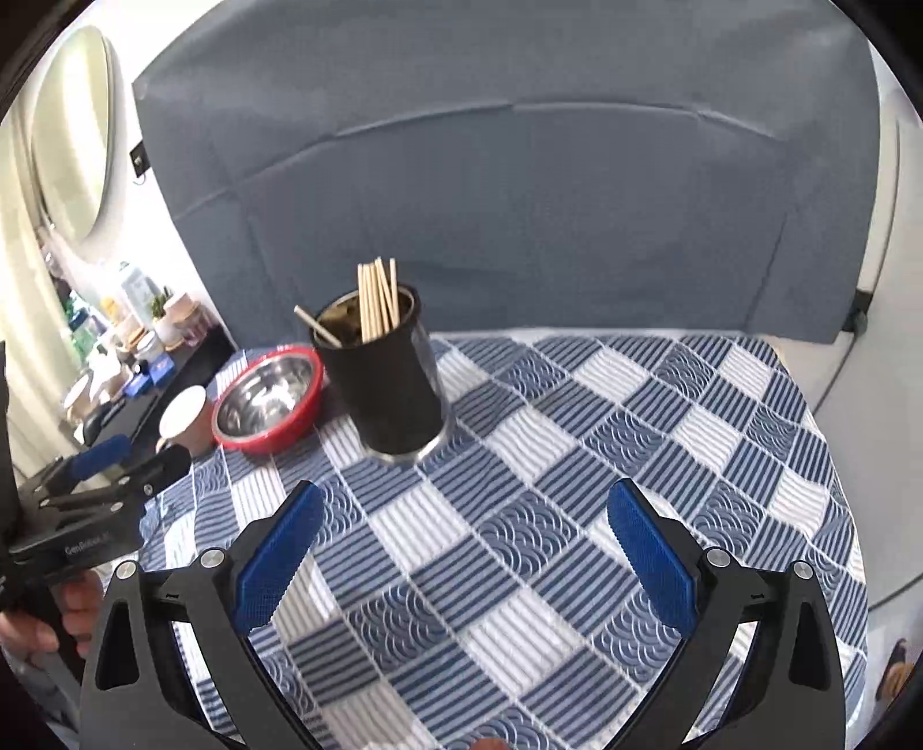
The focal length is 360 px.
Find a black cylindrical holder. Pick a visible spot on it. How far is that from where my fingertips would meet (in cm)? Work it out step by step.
Where the fingertips would meet: pixel (463, 481), depth ≈ 12.9 cm
Black cylindrical holder: pixel (389, 392), depth ≈ 32.2 cm
Ahead = object depth - fingertip depth = 32.2 - 12.9 = 19.3 cm
Right of the fingertips ≈ -6.6 cm
Down from the fingertips ≈ -2.9 cm
Distance = √(ahead² + right² + down²) = √(19.3² + (-6.6)² + (-2.9)²) = 20.6 cm
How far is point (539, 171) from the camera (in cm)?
33.9
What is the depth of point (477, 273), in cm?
45.1
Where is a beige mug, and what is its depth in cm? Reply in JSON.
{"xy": [185, 423], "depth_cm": 39.3}
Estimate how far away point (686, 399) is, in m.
0.376
